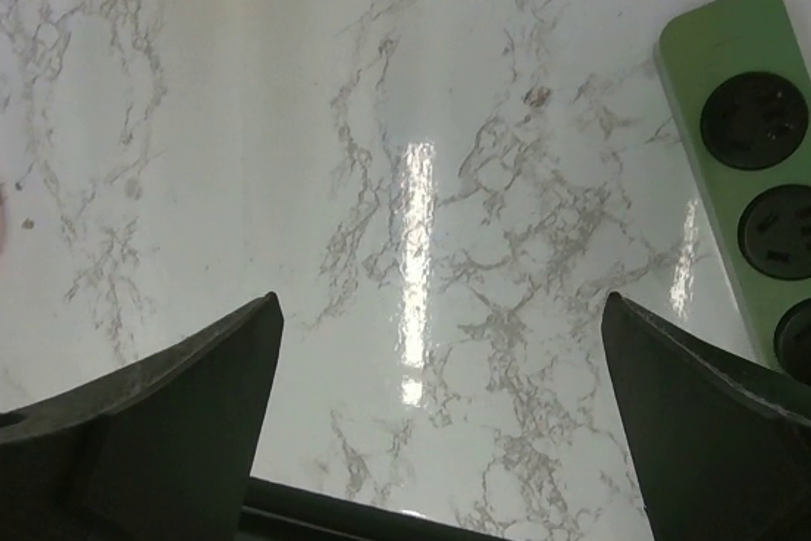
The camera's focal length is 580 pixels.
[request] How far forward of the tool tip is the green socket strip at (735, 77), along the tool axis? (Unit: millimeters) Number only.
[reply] 101
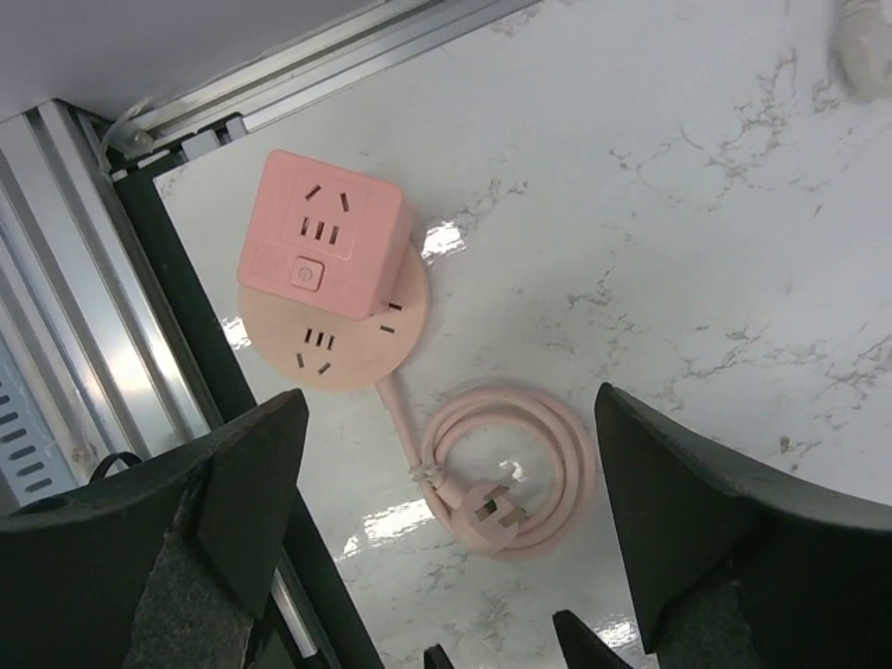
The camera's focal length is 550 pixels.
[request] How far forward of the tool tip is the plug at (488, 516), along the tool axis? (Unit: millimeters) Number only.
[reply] 37
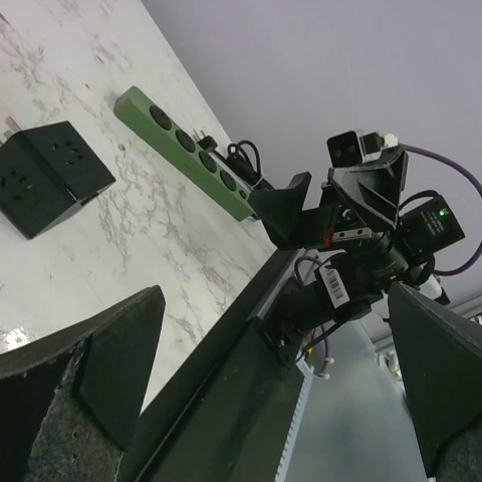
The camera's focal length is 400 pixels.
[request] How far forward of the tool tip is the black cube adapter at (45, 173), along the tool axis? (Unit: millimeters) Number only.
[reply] 128
